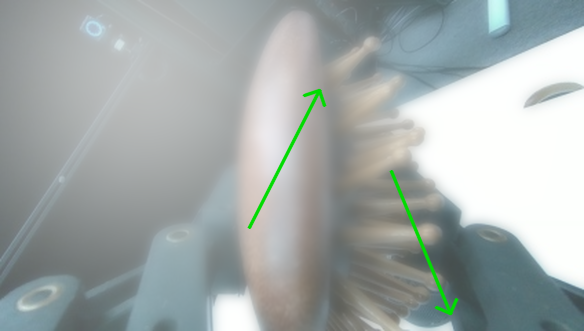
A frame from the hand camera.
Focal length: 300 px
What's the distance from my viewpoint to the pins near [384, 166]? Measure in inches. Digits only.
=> 2.8
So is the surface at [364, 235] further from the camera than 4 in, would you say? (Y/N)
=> N
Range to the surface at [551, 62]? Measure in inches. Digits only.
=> 12.2
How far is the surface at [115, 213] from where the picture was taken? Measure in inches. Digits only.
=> 44.6
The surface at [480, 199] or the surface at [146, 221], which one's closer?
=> surface at [480, 199]
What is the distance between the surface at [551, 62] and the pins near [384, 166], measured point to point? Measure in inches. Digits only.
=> 14.3
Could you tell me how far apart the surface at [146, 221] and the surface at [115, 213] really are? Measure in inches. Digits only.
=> 4.9
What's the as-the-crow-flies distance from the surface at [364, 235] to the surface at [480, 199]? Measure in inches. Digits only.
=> 10.5
